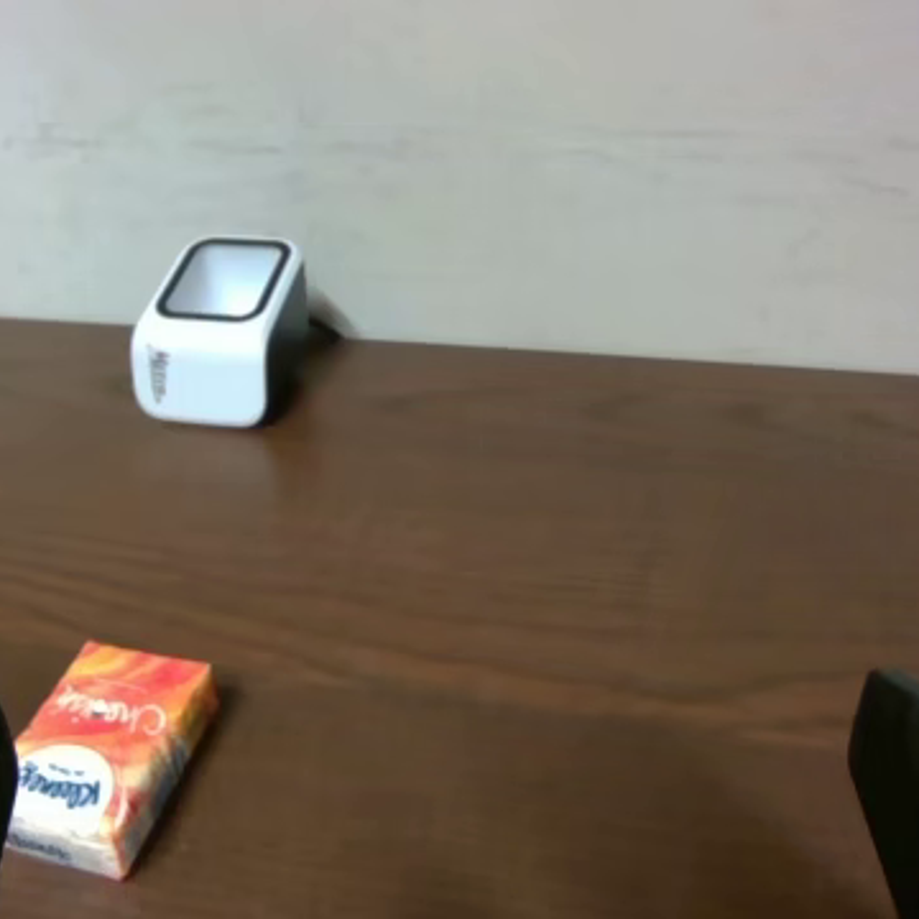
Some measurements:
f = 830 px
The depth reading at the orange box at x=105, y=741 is 27.1 centimetres.
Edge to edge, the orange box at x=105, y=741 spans 5.2 centimetres.
